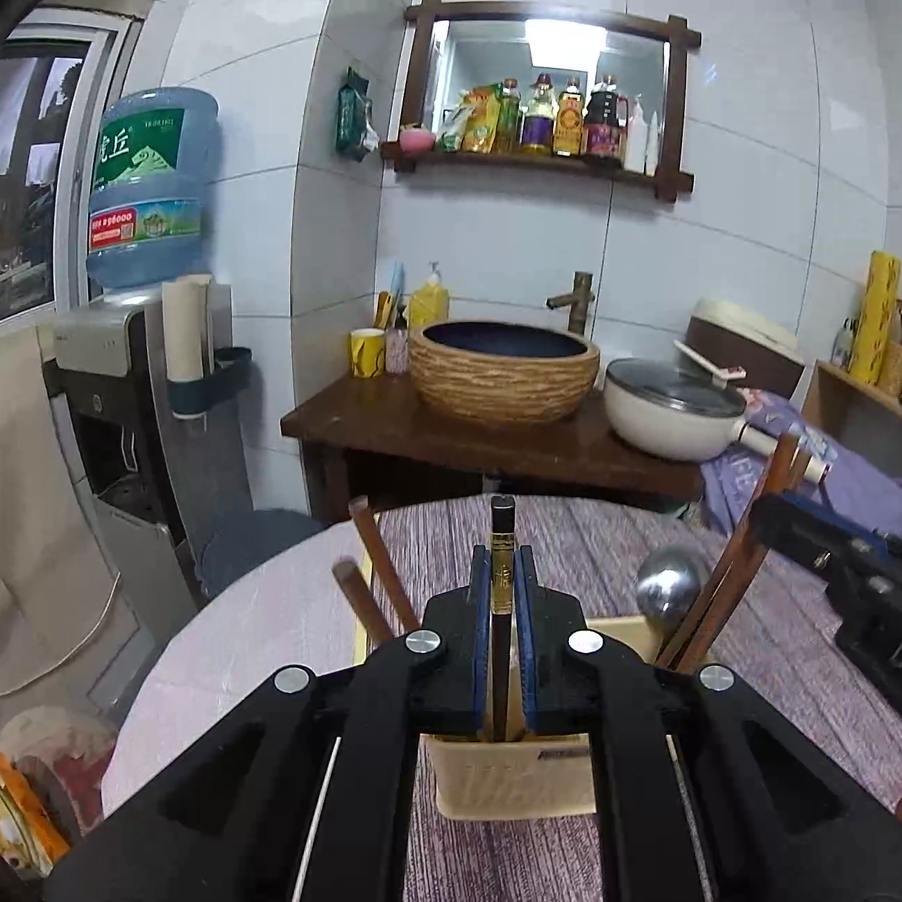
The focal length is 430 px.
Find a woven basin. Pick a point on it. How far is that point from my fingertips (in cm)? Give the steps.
Where the fingertips would meet: pixel (498, 560), depth ≈ 13.1 cm
Woven basin: pixel (482, 370), depth ≈ 69.2 cm
Ahead = object depth − fingertip depth = 69.2 − 13.1 = 56.1 cm
Right of the fingertips ≈ -2.7 cm
Down from the fingertips ≈ -16.2 cm
Total distance = √(ahead² + right² + down²) = √(56.1² + (-2.7)² + (-16.2)²) = 58.5 cm
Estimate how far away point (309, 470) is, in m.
0.88
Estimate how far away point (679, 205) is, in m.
0.89
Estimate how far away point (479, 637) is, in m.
0.08
